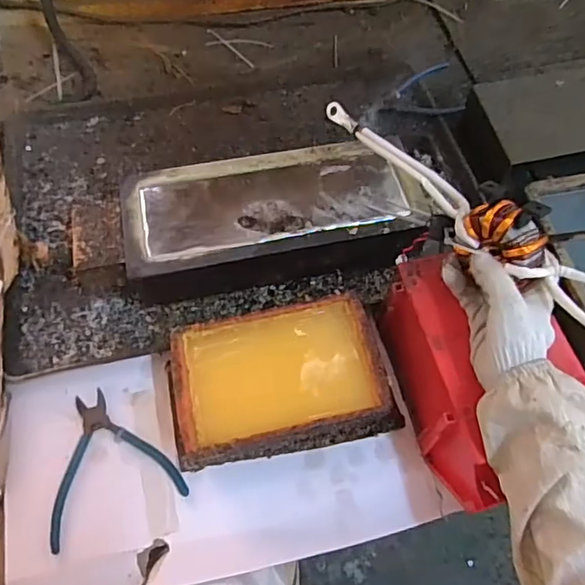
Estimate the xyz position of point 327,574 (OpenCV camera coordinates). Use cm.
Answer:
(7.7, 60.5, 124.9)

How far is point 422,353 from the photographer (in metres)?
0.547

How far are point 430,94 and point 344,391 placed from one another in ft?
1.617

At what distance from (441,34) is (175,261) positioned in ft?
2.157

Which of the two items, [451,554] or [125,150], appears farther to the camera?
[451,554]

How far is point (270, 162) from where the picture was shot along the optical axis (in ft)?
2.184

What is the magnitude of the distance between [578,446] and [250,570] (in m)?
0.311

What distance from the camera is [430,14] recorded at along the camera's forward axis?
0.955m

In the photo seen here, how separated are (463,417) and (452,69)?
0.640 m

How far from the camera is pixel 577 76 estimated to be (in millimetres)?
762

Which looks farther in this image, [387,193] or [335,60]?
[335,60]

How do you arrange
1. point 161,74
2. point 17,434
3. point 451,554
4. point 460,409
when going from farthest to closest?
1. point 451,554
2. point 161,74
3. point 17,434
4. point 460,409

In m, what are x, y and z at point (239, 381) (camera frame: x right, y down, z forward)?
(-0.053, 0.088, 0.571)

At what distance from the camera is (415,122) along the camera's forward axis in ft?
2.644

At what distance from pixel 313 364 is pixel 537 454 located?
22.9 cm

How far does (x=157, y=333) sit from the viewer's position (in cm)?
64.1

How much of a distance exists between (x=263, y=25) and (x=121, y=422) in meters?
0.679

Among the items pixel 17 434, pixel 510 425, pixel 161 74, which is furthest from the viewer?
pixel 161 74

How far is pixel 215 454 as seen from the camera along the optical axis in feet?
1.723

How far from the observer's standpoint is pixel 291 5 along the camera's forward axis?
960 mm

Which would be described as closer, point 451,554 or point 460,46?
point 460,46

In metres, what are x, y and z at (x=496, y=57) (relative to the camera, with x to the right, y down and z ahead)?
(0.349, -0.402, 0.918)

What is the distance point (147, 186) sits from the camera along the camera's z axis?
641mm
